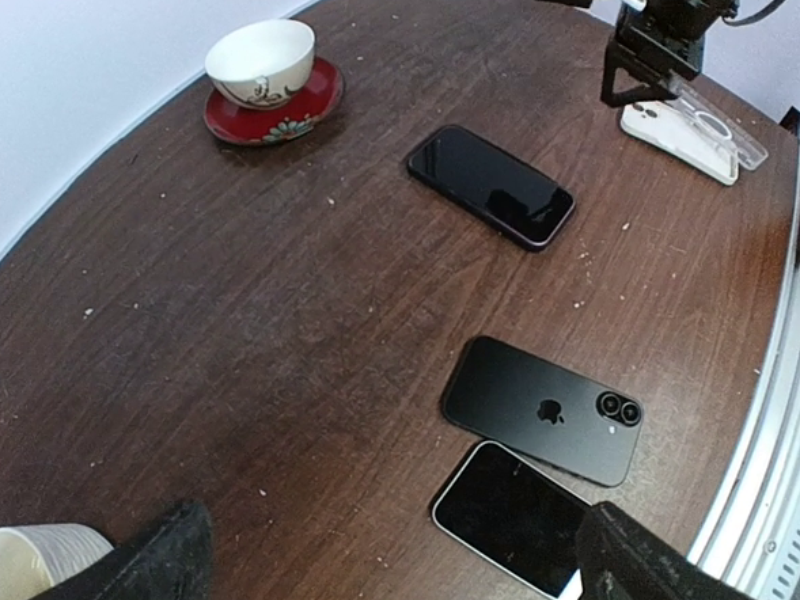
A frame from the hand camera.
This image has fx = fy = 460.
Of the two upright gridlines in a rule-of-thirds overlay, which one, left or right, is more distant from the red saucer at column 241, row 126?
right
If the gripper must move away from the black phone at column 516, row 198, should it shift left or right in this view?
left
